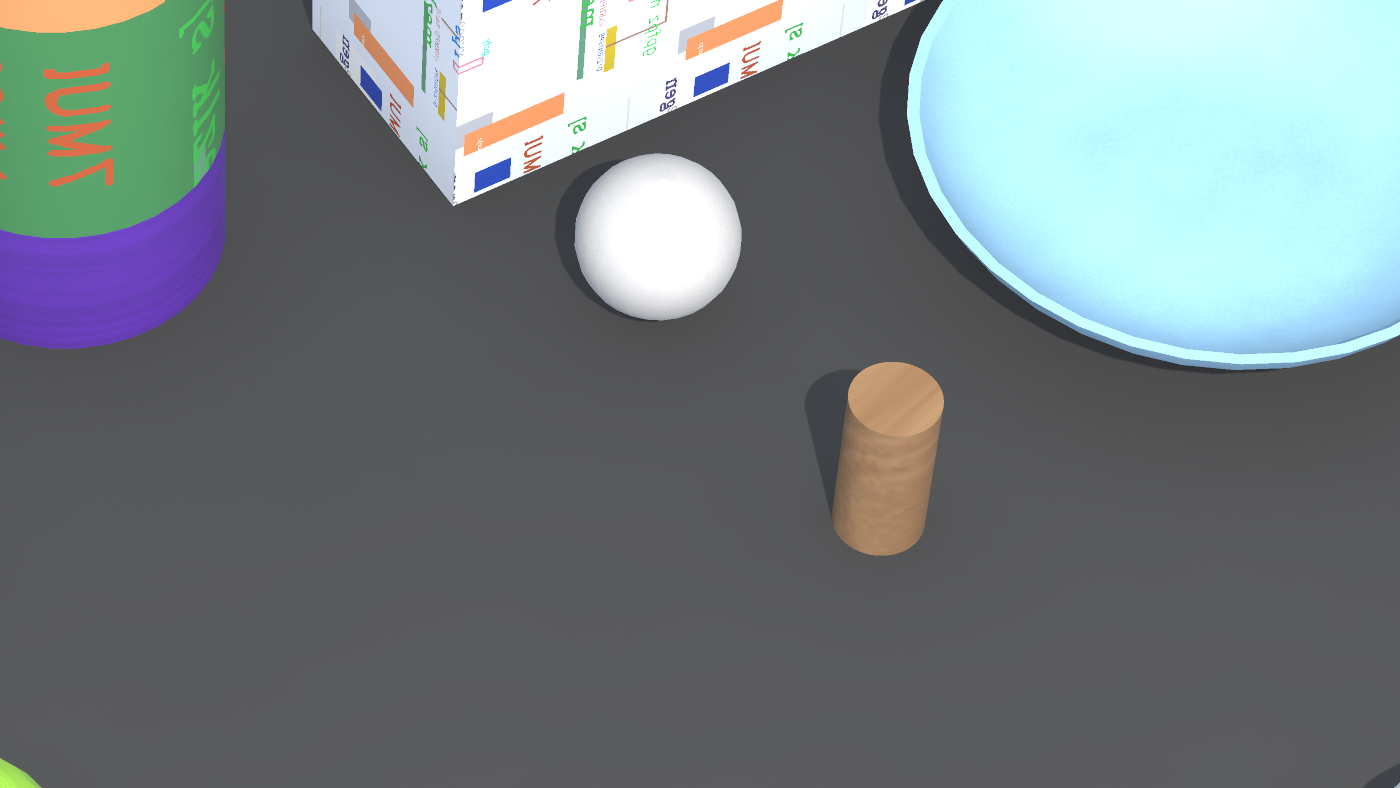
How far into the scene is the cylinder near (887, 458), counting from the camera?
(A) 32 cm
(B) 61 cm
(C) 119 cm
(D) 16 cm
C

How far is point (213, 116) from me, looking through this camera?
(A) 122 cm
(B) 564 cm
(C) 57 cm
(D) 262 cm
A

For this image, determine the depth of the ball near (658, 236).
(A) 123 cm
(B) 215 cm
A

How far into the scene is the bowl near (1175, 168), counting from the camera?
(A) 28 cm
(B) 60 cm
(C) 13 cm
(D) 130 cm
D

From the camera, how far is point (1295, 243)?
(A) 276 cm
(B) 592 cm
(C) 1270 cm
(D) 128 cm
D

